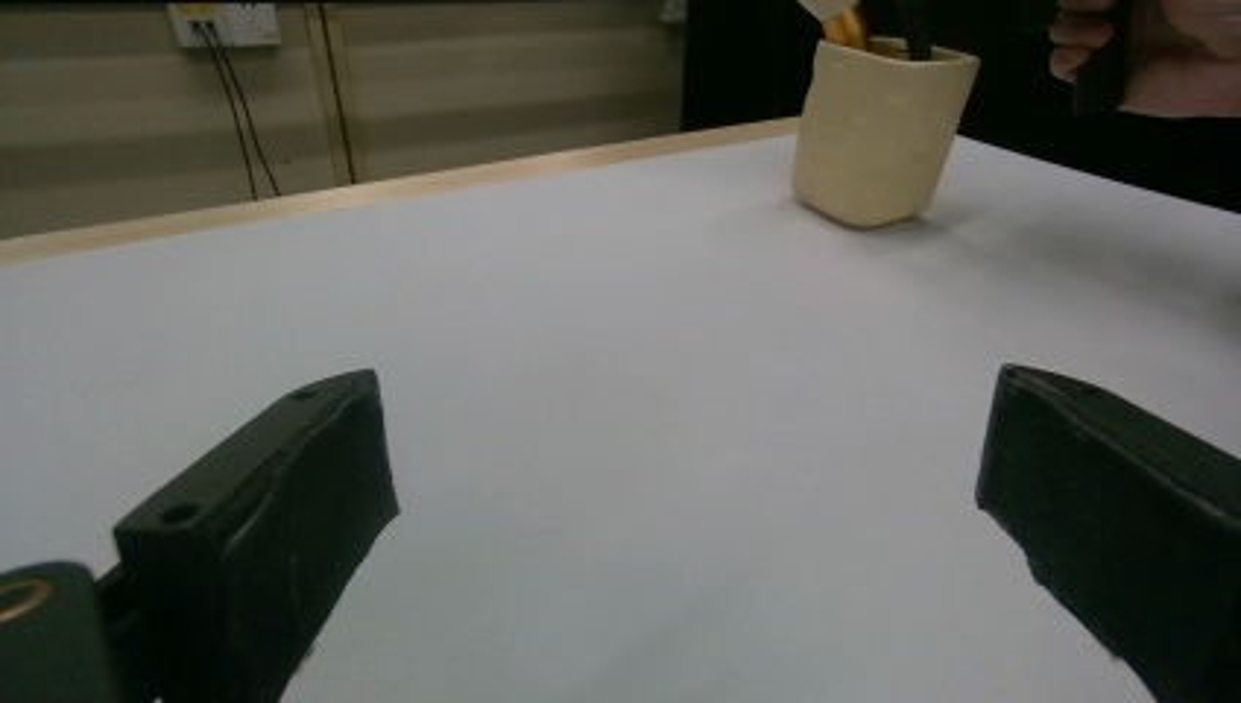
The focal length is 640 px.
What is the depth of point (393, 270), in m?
0.35
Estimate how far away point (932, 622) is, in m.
0.19
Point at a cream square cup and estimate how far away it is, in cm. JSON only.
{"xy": [885, 101], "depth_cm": 38.0}
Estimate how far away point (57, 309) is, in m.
0.30
